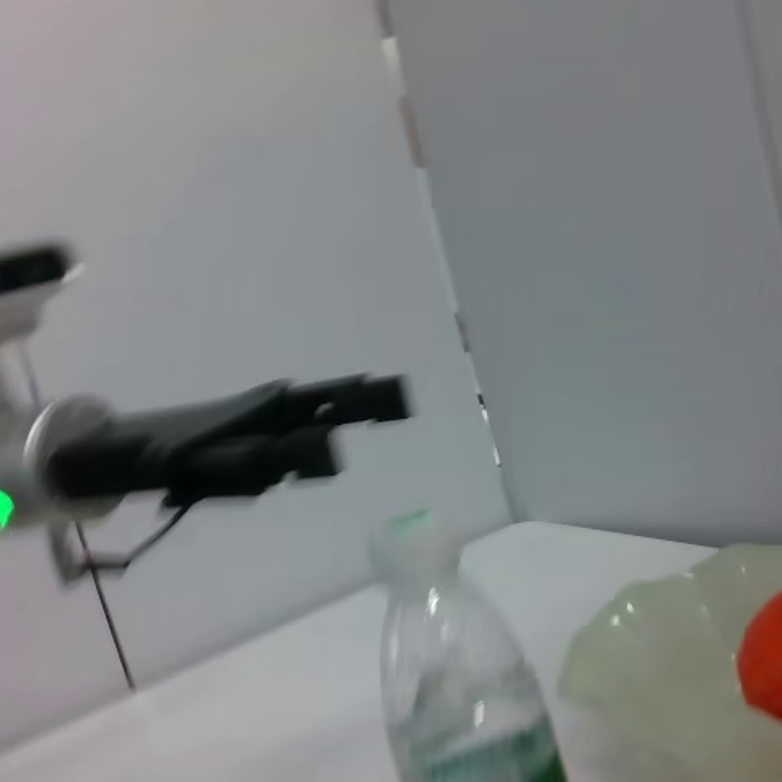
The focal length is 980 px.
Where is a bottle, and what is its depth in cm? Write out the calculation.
Location: (466, 716)
Endpoints: (381, 677), (515, 640)
Apparent size = sqrt((515 - 381)^2 + (677 - 640)^2) = 139 px
True size ≈ 5.2 cm
Depth = focal length * true size / apparent size = 980 * 5.2 / 139 = 36.7 cm
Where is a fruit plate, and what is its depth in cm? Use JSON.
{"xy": [650, 663], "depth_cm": 55.2}
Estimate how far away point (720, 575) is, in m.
0.586
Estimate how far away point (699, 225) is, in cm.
72.3
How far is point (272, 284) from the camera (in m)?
0.919
